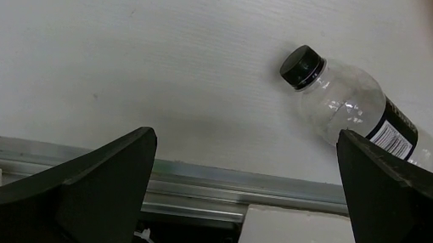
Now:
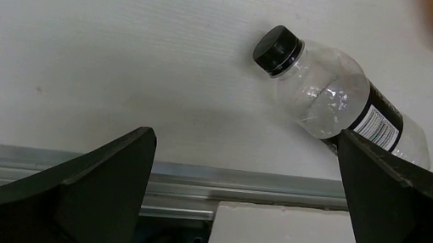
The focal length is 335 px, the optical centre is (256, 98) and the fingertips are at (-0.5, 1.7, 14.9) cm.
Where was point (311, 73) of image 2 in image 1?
[332, 88]
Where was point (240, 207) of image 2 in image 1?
[268, 211]
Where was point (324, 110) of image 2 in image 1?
[343, 122]
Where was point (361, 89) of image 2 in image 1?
[377, 104]
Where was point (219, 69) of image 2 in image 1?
[250, 82]
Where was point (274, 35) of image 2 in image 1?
[299, 53]
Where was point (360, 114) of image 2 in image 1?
[375, 126]
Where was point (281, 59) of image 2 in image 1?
[305, 74]
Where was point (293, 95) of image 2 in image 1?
[316, 108]
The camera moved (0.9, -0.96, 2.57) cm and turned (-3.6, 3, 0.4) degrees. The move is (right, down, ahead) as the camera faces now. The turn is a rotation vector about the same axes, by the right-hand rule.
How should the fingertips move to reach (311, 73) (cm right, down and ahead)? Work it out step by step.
Match in image 1: (332, 88)
Lens distortion: small
Corrected for the turn = (332, 88) rotated by (3.6, -3, -0.4) degrees = (314, 67)
Disparity in y = 67 - 73 = -6 px, too small to triangulate
Estimated depth: about 20.8 cm
Right of the camera = (x - centre x) * depth / focal length = (311 - 256) * 20.8 / 335 = 3.4 cm
Down from the camera = (y - centre y) * depth / focal length = (73 - 98) * 20.8 / 335 = -1.6 cm
From the fingertips = (right, down, depth) - fingertips = (3.4, -1.6, 20.8) - (-0.5, 1.7, 14.9) = (3.9, -3.3, 5.9) cm
Between the fingers? no
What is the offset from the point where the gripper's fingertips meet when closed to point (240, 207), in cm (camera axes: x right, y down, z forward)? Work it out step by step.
Match in image 1: (268, 211)
Lens distortion: small
Corrected for the turn = (268, 211) rotated by (3.6, -3, -0.4) degrees = (251, 188)
Disparity in y = 188 - 207 = -19 px
Pixels from centre = 188 - 98 = 90 px
Depth = (focal length * move down - pixels from centre * move ahead) / disparity = (335 * (-0.96) - 90 * 2.57) / (-19) = (-321.6 - 231.3) / (-19) = -552.9 / (-19) = 29.1 cm
Right of the camera = (x - centre x) * depth / focal length = (240 - 256) * 29.1 / 335 = -1.4 cm
Down from the camera = (y - centre y) * depth / focal length = (207 - 98) * 29.1 / 335 = 9.5 cm
From the fingertips = (right, down, depth) - fingertips = (-1.4, 9.5, 29.1) - (-0.5, 1.7, 14.9) = (-0.9, 7.8, 14.2) cm
Between the fingers? no
